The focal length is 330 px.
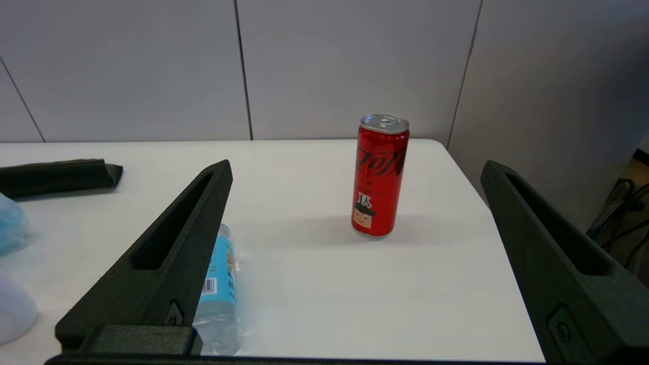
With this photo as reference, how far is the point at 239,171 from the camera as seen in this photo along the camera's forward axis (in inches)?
21.67

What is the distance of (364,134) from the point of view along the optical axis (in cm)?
35.6

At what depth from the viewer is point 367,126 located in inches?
14.01

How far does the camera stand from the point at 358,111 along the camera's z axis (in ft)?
1.904

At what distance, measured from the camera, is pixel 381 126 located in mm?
355

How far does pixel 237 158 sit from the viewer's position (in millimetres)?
582

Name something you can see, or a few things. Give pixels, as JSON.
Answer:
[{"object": "can", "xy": [381, 175]}]

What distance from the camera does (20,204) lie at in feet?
1.630
